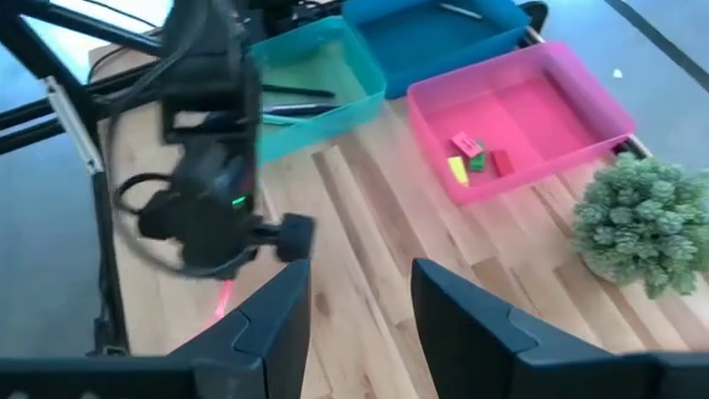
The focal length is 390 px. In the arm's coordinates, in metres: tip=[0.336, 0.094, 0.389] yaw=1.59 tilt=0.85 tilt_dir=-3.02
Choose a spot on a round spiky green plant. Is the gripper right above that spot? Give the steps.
Round spiky green plant: at (642, 216)
Where the gripper would land: (379, 379)
Error right in the image ≈ 0.275 m
Error up in the image ≈ 0.140 m
Image right, in the arm's axes = (cos(yaw), sin(yaw)) = (cos(1.59), sin(1.59)) = (-0.019, 1.000)
Image up, in the arm's axes = (-sin(yaw), cos(yaw)) = (-1.000, -0.019)
Move = error right * image right + error up * image up = 0.275 * (-0.019, 1.000) + 0.140 * (-1.000, -0.019) = (-0.145, 0.272) m
Target = tip + move = (0.336, 0.094) + (-0.145, 0.272) = (0.191, 0.366) m
Distance to move = sqrt((-0.145)^2 + 0.272^2) = 0.308 m
Lined up (within 0.02 m)? 0.308 >= 0.02, so no
